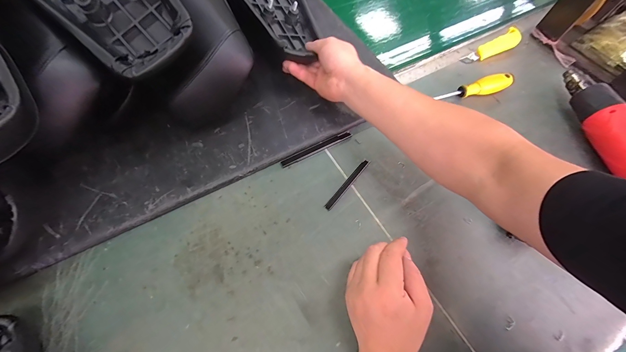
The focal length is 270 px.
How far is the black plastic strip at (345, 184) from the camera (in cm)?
43.4
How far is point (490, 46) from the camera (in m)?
0.597
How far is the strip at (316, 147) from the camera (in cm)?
46.0
